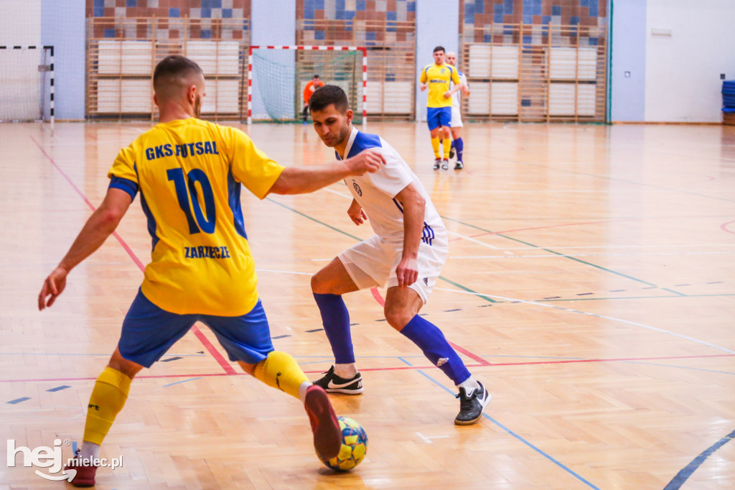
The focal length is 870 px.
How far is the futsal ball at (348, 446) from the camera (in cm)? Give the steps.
Edges: (354, 420), (337, 471)
Physical size ≈ 21.0 cm
Size in pixels = √((354 − 337)² + (471 − 420)²) = 54 px
Distance = focal length × physical size / size in pixels = 870 × 21.0 / 54 = 338.3 cm
